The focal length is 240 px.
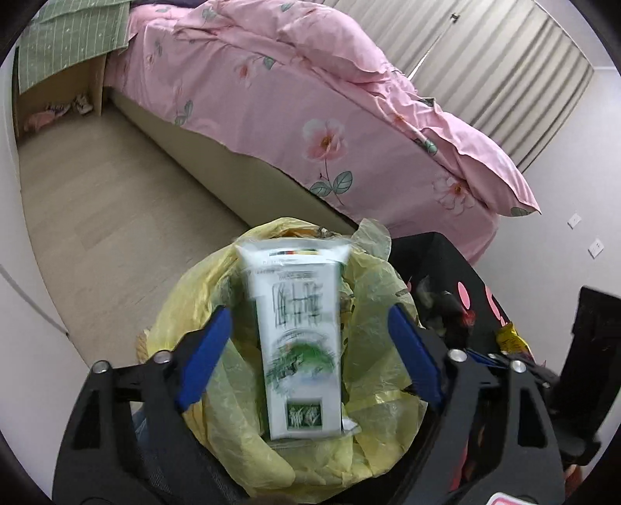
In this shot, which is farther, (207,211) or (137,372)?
(207,211)

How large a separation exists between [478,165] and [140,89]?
48.49 inches

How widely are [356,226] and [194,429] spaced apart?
567 mm

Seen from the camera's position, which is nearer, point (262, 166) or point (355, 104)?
point (355, 104)

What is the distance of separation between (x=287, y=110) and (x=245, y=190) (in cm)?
29.0

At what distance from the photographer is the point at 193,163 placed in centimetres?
75.5

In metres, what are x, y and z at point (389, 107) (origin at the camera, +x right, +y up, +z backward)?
(0.170, 0.295, -0.417)

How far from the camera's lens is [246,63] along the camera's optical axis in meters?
0.48

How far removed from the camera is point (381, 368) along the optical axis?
0.571 feet

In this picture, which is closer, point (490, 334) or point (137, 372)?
point (137, 372)

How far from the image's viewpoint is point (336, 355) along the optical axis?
0.16 m

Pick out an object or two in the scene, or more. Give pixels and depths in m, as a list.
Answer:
- yellow trash bag [373,311]: 0.202 m
- pink floral quilt [311,97]: 0.472 m

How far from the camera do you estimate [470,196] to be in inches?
16.84

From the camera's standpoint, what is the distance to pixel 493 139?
1498mm

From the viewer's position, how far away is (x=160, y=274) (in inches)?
23.72

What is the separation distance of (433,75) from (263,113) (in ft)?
6.34

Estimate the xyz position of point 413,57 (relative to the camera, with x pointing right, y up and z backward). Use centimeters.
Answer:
(94.1, 169.9, -145.4)

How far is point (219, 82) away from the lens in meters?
0.54
